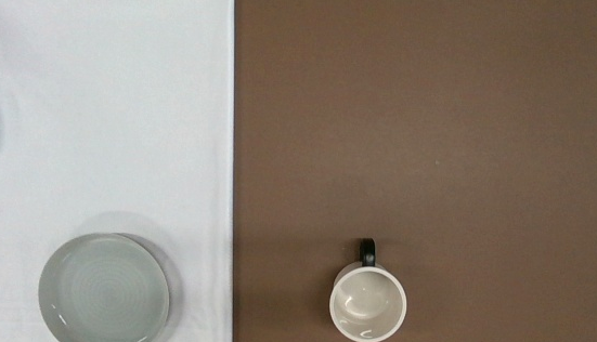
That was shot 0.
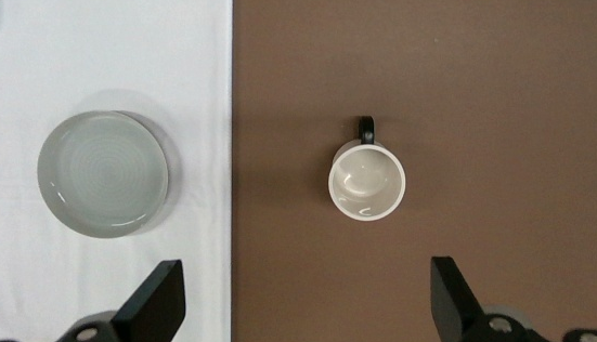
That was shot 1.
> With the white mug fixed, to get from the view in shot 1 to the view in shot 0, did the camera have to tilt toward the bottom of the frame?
no
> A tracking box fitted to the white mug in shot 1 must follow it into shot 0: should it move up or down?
down
